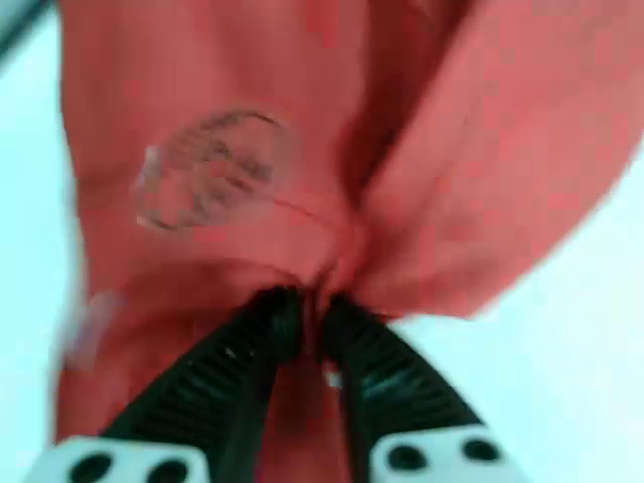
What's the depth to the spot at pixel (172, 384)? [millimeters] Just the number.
92
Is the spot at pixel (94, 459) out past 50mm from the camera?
Yes.
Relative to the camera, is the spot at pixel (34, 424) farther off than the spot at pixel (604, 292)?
Yes.
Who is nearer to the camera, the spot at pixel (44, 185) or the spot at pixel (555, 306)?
spot at pixel (555, 306)
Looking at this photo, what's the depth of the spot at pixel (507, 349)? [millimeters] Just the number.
130
